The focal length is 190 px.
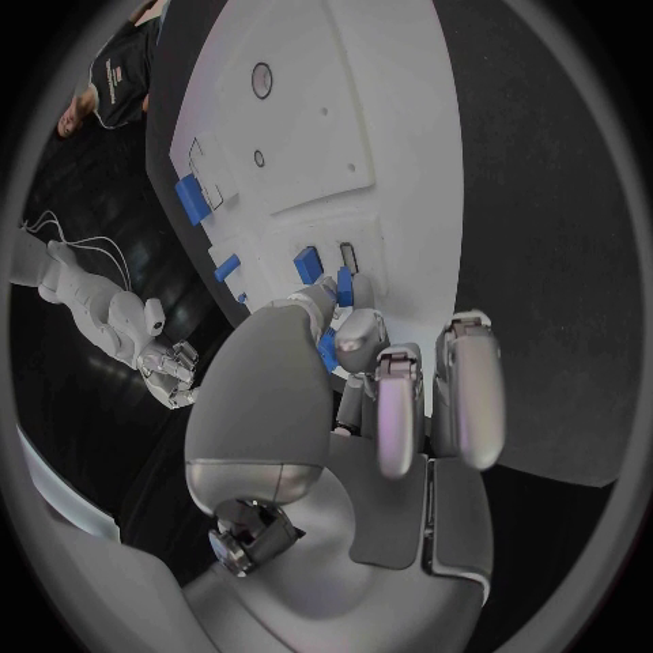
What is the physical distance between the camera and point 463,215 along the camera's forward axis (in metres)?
0.078

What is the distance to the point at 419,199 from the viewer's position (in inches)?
3.44

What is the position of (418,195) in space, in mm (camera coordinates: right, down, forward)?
(50, -60, 86)

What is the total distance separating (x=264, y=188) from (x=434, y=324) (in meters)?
0.168

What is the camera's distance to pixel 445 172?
0.070 metres

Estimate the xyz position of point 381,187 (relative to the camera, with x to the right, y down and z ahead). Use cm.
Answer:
(3.1, -6.7, 9.5)

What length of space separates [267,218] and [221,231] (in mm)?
130

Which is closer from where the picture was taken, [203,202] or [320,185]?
[320,185]

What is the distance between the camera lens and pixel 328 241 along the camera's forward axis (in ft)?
0.441

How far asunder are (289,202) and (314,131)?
0.053 metres

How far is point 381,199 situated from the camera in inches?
3.95

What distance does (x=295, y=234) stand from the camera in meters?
0.149

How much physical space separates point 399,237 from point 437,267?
0.097ft

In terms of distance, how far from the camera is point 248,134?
0.109 m

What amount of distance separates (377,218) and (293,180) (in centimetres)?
6.5

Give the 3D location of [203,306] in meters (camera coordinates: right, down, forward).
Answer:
(-0.797, -0.107, 1.004)

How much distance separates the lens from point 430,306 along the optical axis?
125mm

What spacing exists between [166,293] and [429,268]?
1.191 metres

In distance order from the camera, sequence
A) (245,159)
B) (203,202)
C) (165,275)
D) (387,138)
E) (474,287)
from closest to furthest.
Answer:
(387,138), (474,287), (245,159), (203,202), (165,275)

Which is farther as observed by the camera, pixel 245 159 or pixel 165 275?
pixel 165 275

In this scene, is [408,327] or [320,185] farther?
[408,327]

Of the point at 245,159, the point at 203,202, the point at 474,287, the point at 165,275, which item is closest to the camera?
the point at 474,287

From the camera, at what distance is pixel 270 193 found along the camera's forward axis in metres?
0.136
